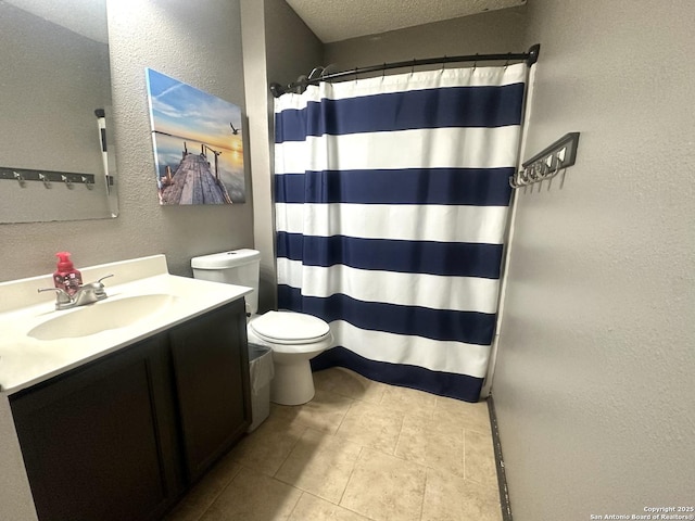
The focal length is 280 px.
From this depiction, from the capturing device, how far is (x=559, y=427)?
2.30ft

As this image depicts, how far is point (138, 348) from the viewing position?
80cm

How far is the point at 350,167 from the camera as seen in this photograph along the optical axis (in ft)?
5.49

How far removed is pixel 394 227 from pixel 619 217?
1.14 m

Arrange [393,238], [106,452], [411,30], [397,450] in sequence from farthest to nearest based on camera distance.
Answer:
1. [411,30]
2. [393,238]
3. [397,450]
4. [106,452]

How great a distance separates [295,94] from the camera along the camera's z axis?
1732 millimetres

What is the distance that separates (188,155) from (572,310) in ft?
5.52

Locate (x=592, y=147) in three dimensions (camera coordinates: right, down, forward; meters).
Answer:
(0.56, -0.26, 0.64)

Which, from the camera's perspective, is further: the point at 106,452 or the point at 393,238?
the point at 393,238

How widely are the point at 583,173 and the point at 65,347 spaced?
4.47 feet

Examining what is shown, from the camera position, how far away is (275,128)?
72.3 inches

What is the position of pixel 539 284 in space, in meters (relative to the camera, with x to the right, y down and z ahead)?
(0.66, 0.08, 0.97)

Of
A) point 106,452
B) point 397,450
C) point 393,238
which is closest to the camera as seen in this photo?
point 106,452

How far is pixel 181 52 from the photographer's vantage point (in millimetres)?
1384

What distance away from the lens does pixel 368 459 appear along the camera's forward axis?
4.24 feet

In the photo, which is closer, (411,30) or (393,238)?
(393,238)

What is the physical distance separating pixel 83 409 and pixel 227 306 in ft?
1.59

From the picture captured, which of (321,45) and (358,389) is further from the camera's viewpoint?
(321,45)

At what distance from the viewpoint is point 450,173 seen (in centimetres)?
147

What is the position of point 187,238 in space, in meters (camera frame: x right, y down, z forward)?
(-0.85, -0.12, 1.49)

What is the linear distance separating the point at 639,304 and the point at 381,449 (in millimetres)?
1265

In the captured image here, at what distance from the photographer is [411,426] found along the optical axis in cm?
149

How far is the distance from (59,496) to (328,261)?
137 cm
